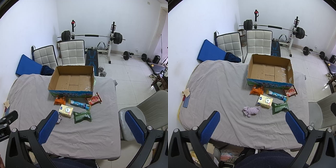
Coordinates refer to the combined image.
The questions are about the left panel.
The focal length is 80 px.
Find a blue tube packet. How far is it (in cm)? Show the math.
Pixel: (79, 103)
Endpoints: (68, 100), (90, 108)
Span in the image = √((90 - 68)² + (108 - 100)²) = 23 px
True span ≈ 16.9 cm
Distance = focal length × true span / span in the image = 80 × 16.9 / 23 = 58.8 cm
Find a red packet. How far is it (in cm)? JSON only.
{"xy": [93, 99], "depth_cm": 57.2}
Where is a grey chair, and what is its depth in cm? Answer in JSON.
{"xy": [147, 112], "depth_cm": 74.4}
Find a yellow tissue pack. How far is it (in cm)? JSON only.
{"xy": [65, 110], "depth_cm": 50.0}
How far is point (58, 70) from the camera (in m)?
0.664
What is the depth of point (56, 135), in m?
0.419
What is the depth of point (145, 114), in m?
0.784
